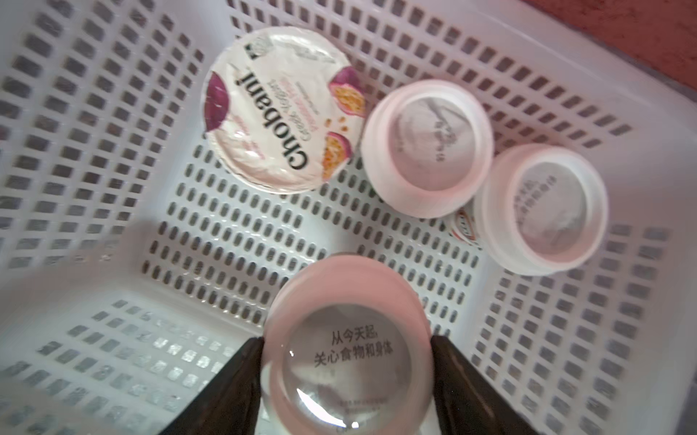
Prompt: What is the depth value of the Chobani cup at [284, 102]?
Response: about 0.149m

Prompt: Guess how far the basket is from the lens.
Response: about 0.194m

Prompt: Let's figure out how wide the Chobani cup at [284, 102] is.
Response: about 0.095m

